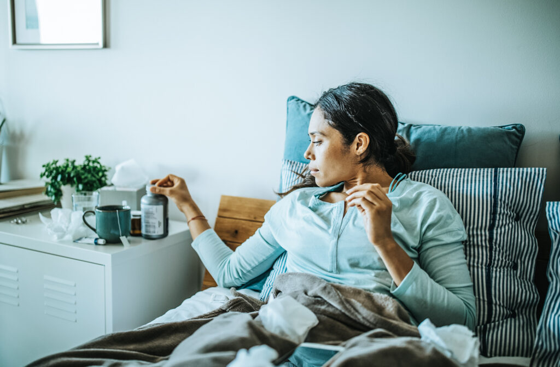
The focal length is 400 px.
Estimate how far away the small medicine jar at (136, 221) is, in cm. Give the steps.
Edge pixels: (135, 210), (135, 236)
Actual size ≈ 9.7 cm
Apparent size = 236 - 210 = 26 px
Distance = focal length × actual size / apparent size = 400 × 9.7 / 26 = 149.2 cm
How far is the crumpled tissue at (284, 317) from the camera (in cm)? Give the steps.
Edge pixels: (262, 305), (306, 336)
Actual size ≈ 10.8 cm
Apparent size = √((306 - 262)² + (336 - 305)²) = 54 px
Distance = focal length × actual size / apparent size = 400 × 10.8 / 54 = 80.0 cm
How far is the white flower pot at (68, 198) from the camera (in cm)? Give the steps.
Edge pixels: (68, 184), (68, 209)
Actual size ≈ 10.5 cm
Apparent size = 209 - 184 = 25 px
Distance = focal length × actual size / apparent size = 400 × 10.5 / 25 = 168.0 cm
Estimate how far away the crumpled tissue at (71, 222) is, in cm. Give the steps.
Edge pixels: (39, 214), (96, 236)
Actual size ≈ 21.7 cm
Apparent size = √((96 - 39)² + (236 - 214)²) = 61 px
Distance = focal length × actual size / apparent size = 400 × 21.7 / 61 = 142.3 cm
